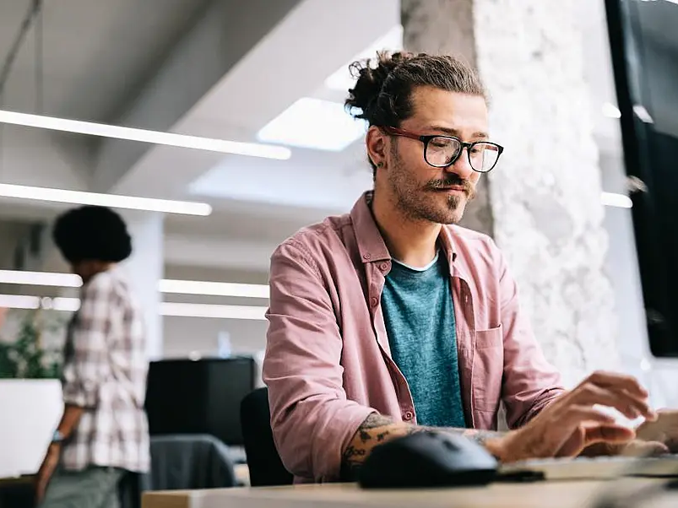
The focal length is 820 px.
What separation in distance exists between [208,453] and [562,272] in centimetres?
154

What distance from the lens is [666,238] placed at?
62 cm

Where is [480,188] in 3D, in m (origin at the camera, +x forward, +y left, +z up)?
(2.03, -0.35, 0.16)

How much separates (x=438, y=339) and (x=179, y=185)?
230 inches

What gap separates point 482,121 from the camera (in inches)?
54.2

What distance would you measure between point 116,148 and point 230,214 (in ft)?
6.16

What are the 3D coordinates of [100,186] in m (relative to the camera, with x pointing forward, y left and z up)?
(7.29, 2.13, 0.61)

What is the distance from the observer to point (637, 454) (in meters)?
0.86

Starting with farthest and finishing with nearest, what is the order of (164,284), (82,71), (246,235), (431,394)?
(164,284) → (246,235) → (82,71) → (431,394)

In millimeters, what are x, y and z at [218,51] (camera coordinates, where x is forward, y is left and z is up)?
(4891, 721, 1212)

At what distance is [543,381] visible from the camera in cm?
140

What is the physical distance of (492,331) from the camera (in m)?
1.38

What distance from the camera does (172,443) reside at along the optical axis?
9.82 feet

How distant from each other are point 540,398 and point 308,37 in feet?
10.6

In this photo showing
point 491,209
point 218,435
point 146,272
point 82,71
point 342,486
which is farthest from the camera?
point 146,272

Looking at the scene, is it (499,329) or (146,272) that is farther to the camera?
(146,272)

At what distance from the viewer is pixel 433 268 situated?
4.66ft

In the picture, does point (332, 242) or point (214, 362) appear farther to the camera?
point (214, 362)

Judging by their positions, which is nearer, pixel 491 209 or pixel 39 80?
pixel 491 209

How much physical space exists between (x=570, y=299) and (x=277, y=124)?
4.55 m

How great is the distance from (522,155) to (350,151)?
17.5 feet

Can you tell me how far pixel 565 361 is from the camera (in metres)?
2.05

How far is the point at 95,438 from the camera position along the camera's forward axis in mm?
2415
